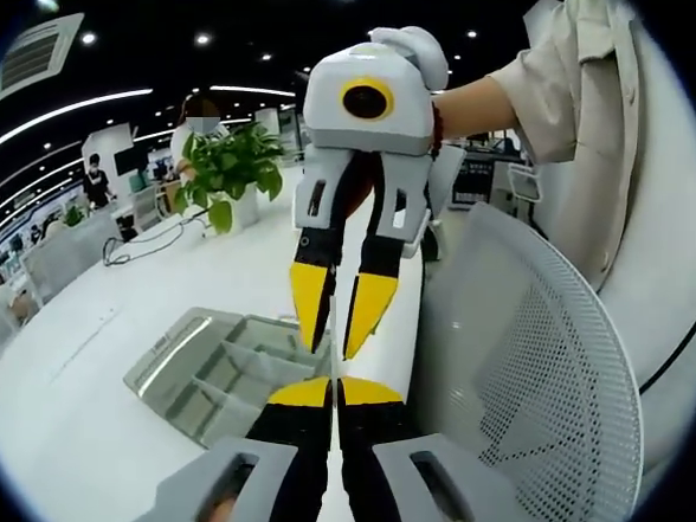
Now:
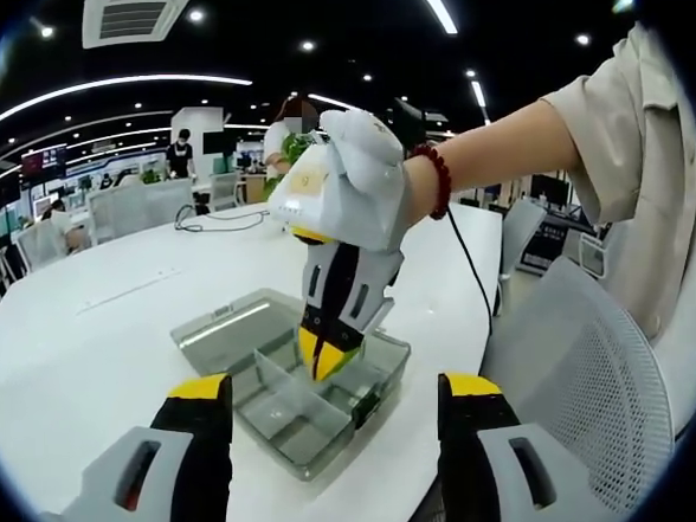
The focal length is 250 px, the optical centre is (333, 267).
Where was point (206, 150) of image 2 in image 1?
[120, 171]
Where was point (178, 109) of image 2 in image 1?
[85, 137]
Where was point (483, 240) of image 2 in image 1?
hidden
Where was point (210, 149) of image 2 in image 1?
[124, 169]
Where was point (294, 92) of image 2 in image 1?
[195, 89]
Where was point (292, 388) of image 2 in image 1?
[234, 403]
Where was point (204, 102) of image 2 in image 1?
[109, 122]
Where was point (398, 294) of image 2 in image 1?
hidden
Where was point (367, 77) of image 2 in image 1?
[266, 56]
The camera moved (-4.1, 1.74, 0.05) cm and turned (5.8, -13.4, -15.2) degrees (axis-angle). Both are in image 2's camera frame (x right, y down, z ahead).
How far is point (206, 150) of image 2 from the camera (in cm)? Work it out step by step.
Match in image 1: (120, 171)
Lens distortion: too large to triangulate
Depth by eye ≈ 318.9 cm
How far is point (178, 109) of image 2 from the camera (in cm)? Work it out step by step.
Match in image 1: (85, 137)
Lens distortion: too large to triangulate
Depth by eye ≈ 390.9 cm
